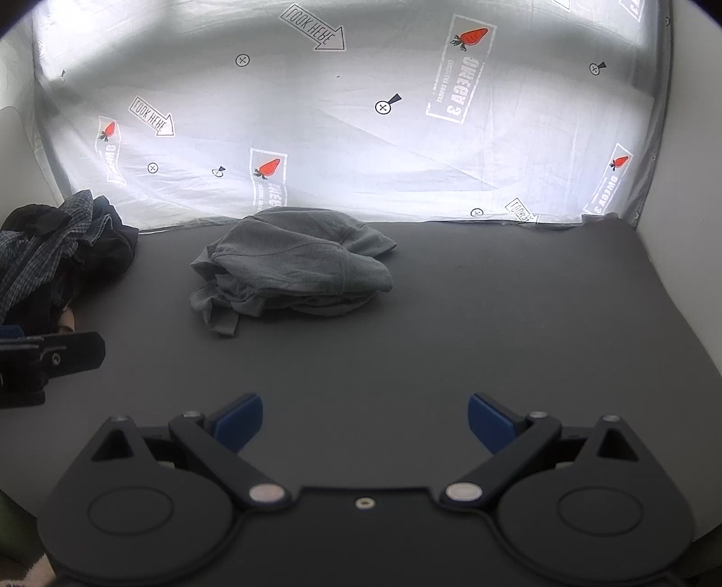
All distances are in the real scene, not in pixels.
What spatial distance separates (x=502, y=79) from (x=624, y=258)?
51.9 cm

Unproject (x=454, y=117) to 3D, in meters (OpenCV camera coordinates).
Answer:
(0.164, -0.375, 0.546)

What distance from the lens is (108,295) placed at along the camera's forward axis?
56.9 centimetres

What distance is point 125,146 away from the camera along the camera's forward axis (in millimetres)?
589

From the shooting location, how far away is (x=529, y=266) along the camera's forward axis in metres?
0.638

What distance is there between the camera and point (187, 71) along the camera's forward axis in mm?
476

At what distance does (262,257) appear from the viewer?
0.525m

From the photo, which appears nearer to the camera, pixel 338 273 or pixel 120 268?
pixel 338 273

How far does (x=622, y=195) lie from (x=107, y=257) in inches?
51.34

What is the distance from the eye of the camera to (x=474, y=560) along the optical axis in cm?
3.9

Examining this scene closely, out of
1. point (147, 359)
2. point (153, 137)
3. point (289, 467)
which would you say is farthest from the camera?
point (153, 137)

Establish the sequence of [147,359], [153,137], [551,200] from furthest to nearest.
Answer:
1. [551,200]
2. [153,137]
3. [147,359]

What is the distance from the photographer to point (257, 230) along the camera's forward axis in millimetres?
561

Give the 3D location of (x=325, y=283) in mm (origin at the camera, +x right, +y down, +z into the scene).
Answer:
(-65, -45, 502)

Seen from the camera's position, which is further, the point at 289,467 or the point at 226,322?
the point at 226,322

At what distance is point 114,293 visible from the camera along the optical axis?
22.62 inches

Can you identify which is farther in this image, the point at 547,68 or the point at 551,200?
the point at 551,200

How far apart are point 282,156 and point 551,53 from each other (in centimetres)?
59.8

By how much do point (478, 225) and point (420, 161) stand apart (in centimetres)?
23.3

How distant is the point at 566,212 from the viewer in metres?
0.729

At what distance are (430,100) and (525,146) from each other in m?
0.233

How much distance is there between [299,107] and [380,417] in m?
0.560

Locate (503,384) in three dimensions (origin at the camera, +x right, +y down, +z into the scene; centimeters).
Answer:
(18.4, 9.7, 42.2)
